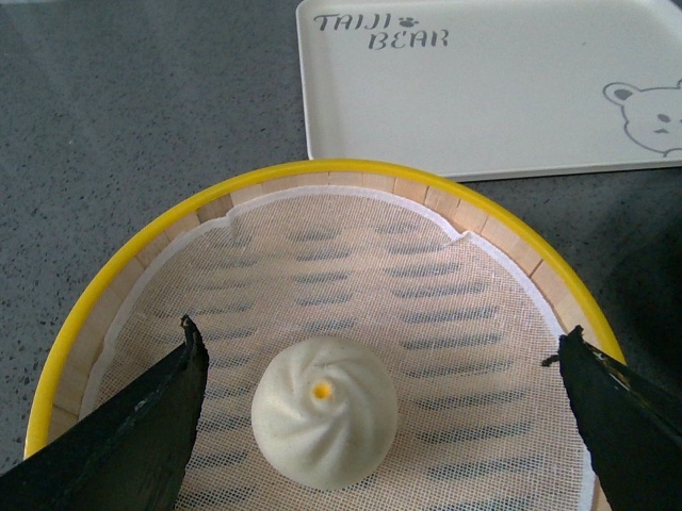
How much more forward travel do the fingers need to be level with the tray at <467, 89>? Looks like 316 mm.
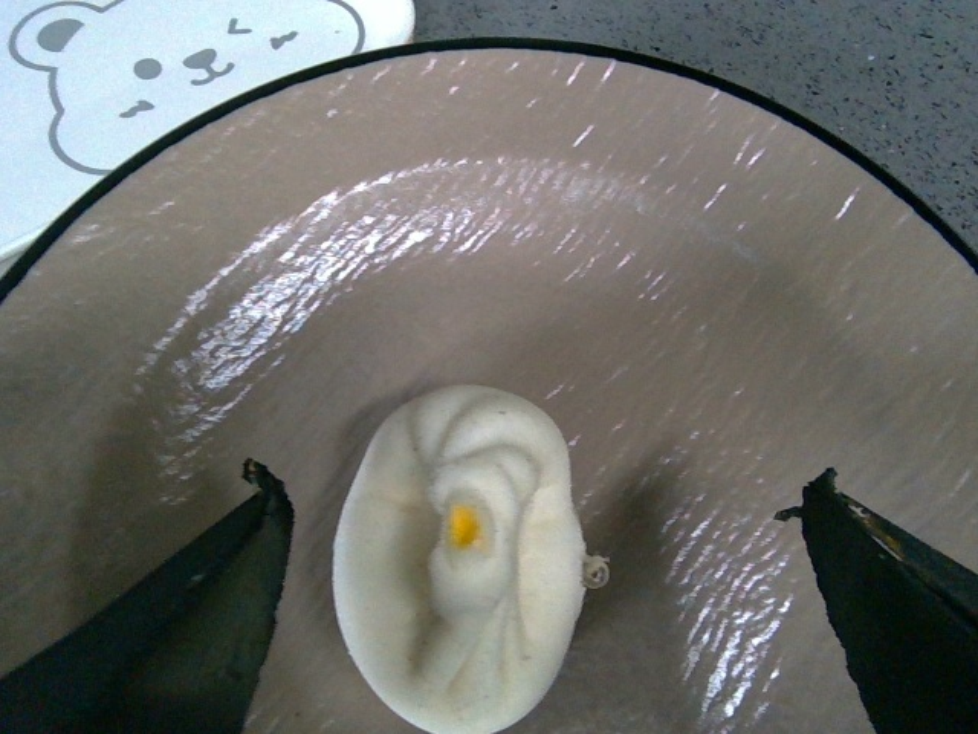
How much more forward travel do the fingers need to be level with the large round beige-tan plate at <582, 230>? Looks like 73 mm.
